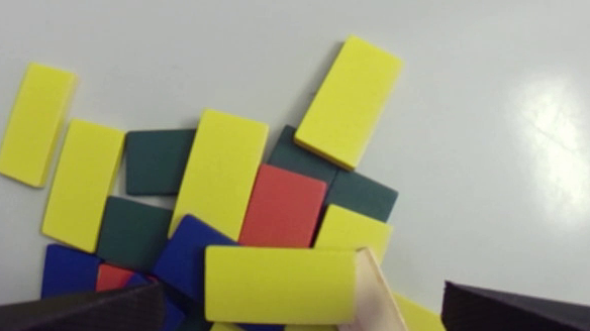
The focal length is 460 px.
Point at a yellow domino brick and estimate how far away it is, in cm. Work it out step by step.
Location: (345, 110)
Edge pixels: (321, 87), (377, 115)
Size in the image = √((377 − 321)² + (115 − 87)²) = 63 px
True size ≈ 2.0 cm
Depth = focal length × true size ÷ size in the image = 460 × 2.0 ÷ 63 = 14.6 cm
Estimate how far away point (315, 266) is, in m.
0.125
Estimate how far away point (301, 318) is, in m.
0.123
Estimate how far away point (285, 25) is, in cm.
15.1
